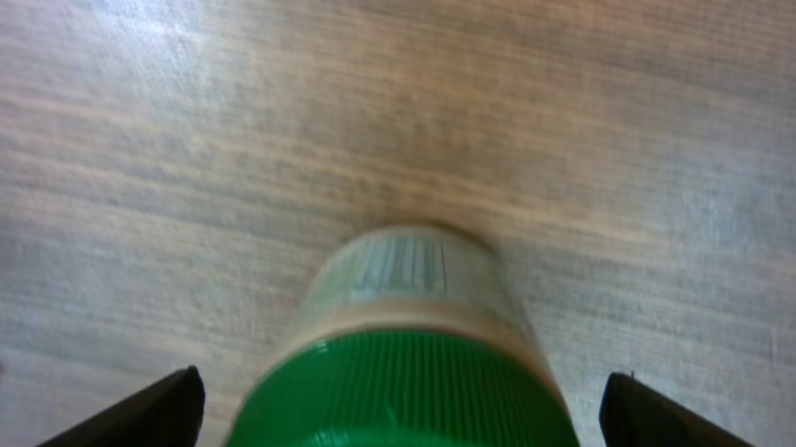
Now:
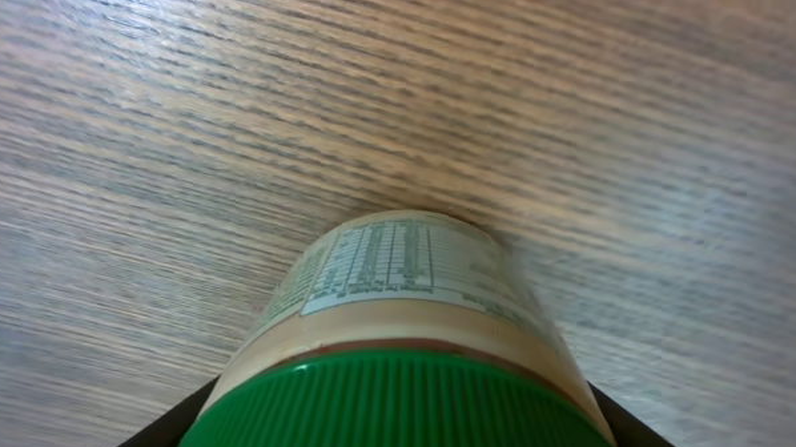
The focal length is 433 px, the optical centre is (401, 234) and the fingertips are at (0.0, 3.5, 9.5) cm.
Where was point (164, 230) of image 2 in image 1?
[227, 250]
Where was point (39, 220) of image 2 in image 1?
[127, 246]
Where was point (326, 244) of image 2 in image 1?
[358, 252]
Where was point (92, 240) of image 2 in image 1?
[169, 260]
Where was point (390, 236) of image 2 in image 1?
[412, 248]
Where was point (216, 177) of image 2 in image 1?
[267, 204]
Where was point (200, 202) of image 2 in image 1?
[254, 226]
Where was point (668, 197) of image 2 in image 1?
[651, 199]
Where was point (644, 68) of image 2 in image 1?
[618, 91]
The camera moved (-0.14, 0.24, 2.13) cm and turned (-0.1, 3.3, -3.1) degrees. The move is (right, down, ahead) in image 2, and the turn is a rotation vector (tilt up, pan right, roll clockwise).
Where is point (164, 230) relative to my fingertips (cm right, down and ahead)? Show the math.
Same point in image 1: (227, 250)
Lens distortion: small
Without the rotation = (227, 250) rotated by (0.1, -3.3, 3.1) degrees = (197, 239)
Disparity in x = 197 - 164 = 33 px
Pixels from centre = 197 - 401 = -204 px
Depth = (focal length * move right - pixels from centre * move ahead) / disparity = (433 * (-0.14) - (-204) * 2.13) / 33 = (-60.62 - (-434.52)) / 33 = 373.9 / 33 = 11.3 cm
Right of the camera = (x - centre x) * depth / focal length = (164 - 401) * 11.3 / 433 = -6.2 cm
Down from the camera = (y - centre y) * depth / focal length = (230 - 234) * 11.3 / 433 = -0.1 cm
Offset = (right, down, depth) - fingertips = (-6.2, -0.1, 11.3) - (0.0, 3.5, 9.5) = (-6.2, -3.6, 1.8) cm
If I closed now, would that point be between the fingertips? no
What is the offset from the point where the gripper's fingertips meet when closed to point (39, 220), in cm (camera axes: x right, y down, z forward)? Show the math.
Same point in image 1: (127, 246)
Lens distortion: small
Without the rotation = (127, 246) rotated by (0.1, -3.3, 3.1) degrees = (90, 230)
Disparity in x = 90 - 39 = 51 px
Pixels from centre = 90 - 401 = -311 px
Depth = (focal length * move right - pixels from centre * move ahead) / disparity = (433 * (-0.14) - (-311) * 2.13) / 51 = (-60.62 - (-662.43)) / 51 = 601.81 / 51 = 11.8 cm
Right of the camera = (x - centre x) * depth / focal length = (39 - 401) * 11.8 / 433 = -9.9 cm
Down from the camera = (y - centre y) * depth / focal length = (220 - 234) * 11.8 / 433 = -0.4 cm
Offset = (right, down, depth) - fingertips = (-9.9, -0.4, 11.8) - (0.0, 3.5, 9.5) = (-9.9, -3.9, 2.3) cm
If I closed now, would that point be between the fingertips? no
